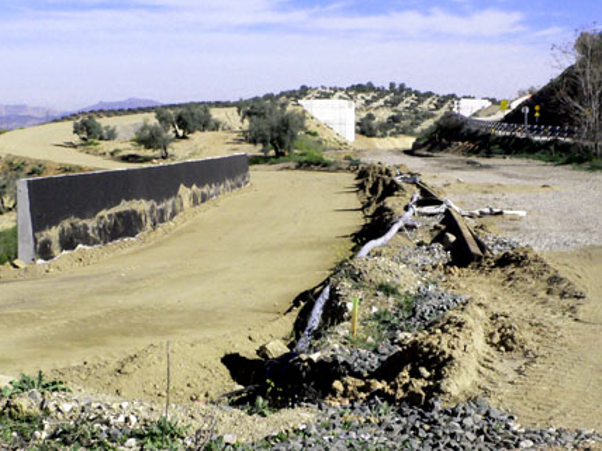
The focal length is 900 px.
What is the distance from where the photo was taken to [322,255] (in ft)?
65.0

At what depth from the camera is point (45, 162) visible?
167 feet

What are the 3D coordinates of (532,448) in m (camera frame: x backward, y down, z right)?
(-6.87, 1.70, 1.76)

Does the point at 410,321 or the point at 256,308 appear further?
the point at 256,308

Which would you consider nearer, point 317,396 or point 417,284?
point 317,396

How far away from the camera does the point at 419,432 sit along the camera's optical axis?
7.37m

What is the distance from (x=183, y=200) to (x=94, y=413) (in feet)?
67.2

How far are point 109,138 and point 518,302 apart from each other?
63.3 m

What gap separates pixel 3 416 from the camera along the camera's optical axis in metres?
7.88

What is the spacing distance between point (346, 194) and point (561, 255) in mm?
20403

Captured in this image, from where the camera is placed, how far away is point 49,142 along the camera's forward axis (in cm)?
6680

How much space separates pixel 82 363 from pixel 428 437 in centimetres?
515

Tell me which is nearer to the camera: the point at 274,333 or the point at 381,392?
the point at 381,392

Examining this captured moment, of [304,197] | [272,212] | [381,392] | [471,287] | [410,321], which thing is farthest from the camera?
[304,197]

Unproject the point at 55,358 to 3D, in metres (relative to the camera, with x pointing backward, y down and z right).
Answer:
(-11.11, 1.65, -3.03)

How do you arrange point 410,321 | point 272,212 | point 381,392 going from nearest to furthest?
point 381,392
point 410,321
point 272,212

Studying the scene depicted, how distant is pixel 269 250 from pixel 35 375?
10839mm

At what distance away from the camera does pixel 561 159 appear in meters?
47.4

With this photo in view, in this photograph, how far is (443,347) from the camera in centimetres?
891

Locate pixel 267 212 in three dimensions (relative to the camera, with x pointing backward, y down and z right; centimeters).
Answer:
(-2902, -41, -106)

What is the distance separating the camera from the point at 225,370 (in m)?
11.0

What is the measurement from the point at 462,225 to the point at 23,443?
43.6 feet

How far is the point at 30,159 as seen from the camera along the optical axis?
5289 centimetres
